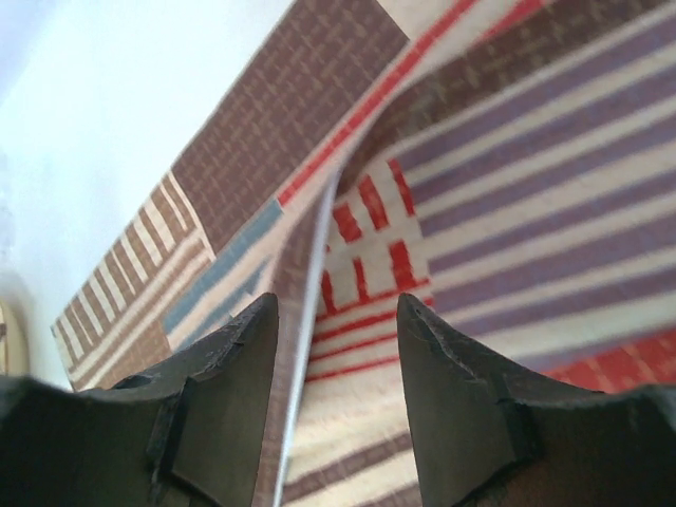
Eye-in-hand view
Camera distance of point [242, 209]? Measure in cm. 27.5 cm
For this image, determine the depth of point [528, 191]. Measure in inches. 6.8 in
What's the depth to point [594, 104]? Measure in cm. 15.9 cm
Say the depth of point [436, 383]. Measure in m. 0.089 m
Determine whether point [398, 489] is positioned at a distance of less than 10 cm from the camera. nope
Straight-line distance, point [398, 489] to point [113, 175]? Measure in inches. 13.8 in
